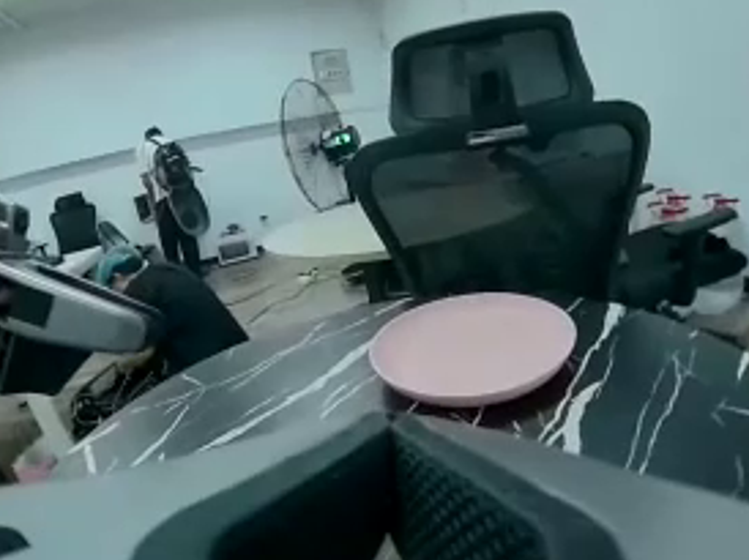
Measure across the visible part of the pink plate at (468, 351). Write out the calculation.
Actual size ≈ 23.7 cm
Edge pixels: (373, 363), (574, 338)
Size in the image = √((574 - 373)² + (363 - 338)²) = 203 px
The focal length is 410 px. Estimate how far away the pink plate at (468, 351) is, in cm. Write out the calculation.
Distance from the camera = focal length × actual size / size in the image = 410 × 23.7 / 203 = 47.9 cm
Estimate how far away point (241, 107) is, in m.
4.415
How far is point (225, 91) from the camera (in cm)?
431.4
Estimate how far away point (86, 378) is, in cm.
209.3
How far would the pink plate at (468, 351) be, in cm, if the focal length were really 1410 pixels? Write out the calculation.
Distance from the camera = focal length × actual size / size in the image = 1410 × 23.7 / 203 = 164.6 cm
